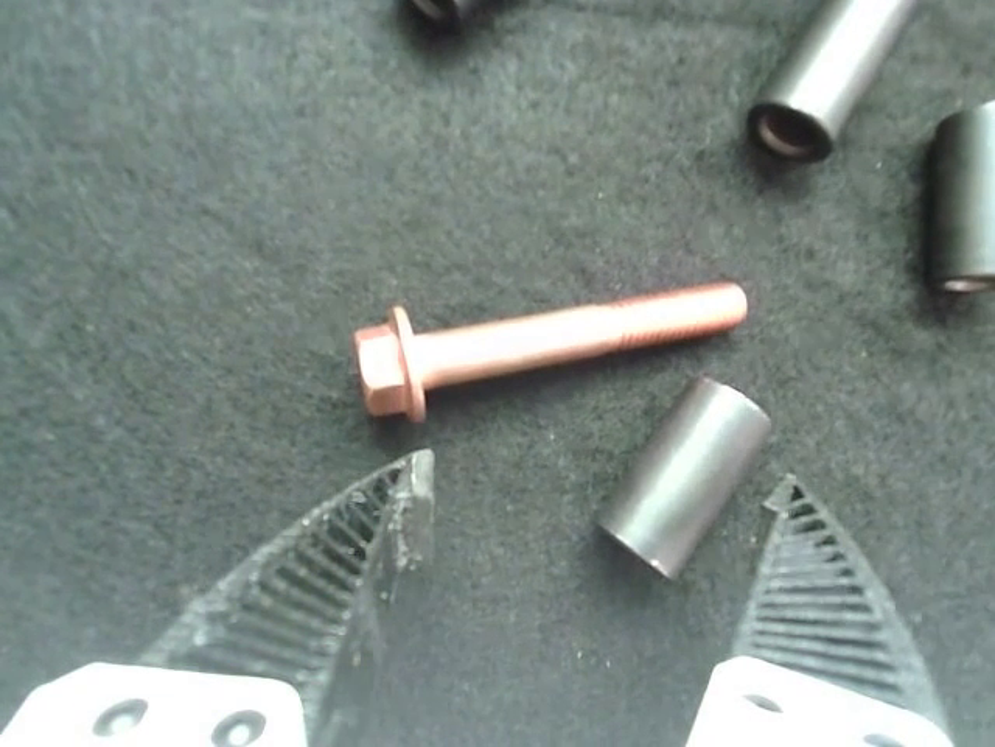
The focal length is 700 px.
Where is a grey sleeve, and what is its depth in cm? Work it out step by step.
Pixel: (684, 475)
Edge pixels: (632, 553), (741, 393)
Apparent size = sqrt((741 - 632)**2 + (553 - 393)**2) = 194 px
Real size ~ 3.9 cm
Depth = focal length * real size / apparent size = 700 * 3.9 / 194 = 14.1 cm
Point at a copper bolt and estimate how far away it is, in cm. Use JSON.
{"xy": [544, 344], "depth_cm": 14.7}
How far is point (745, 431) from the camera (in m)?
0.140
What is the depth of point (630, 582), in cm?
15.0
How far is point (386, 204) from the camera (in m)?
0.161
